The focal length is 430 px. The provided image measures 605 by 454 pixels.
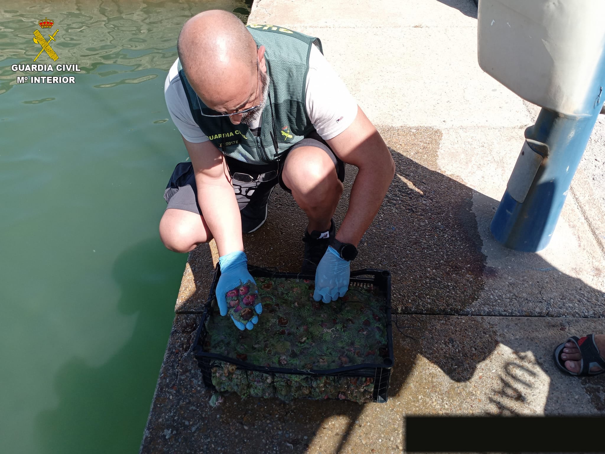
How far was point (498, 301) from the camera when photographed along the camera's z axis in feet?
6.60

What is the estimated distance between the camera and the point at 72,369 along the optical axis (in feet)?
7.30

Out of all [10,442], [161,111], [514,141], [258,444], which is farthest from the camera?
[161,111]

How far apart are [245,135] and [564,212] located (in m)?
1.84

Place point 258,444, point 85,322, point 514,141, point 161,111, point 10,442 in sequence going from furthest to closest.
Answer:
point 161,111 → point 514,141 → point 85,322 → point 10,442 → point 258,444

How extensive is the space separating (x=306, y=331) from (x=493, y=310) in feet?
2.93

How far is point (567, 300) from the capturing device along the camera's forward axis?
2002mm

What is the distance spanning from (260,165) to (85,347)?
1389 mm

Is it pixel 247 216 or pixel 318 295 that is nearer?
pixel 318 295

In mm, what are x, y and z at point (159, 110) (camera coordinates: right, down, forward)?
(-1341, -1087, 3986)

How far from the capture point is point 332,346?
1.74 m

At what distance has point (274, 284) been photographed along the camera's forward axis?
77.5 inches

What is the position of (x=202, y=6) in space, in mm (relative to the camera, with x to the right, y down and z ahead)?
(-1301, -2854, 5531)

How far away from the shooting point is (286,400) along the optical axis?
1.69m

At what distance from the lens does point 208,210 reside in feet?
6.45

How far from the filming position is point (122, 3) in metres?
5.64

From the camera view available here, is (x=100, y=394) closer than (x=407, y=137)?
Yes

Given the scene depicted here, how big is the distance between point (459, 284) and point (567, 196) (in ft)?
3.02

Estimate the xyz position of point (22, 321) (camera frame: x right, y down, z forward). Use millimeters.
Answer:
(-1609, 540, 2445)

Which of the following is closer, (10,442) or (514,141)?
(10,442)

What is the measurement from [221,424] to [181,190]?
112cm

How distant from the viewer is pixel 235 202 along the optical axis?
2025 mm

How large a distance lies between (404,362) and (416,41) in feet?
10.8
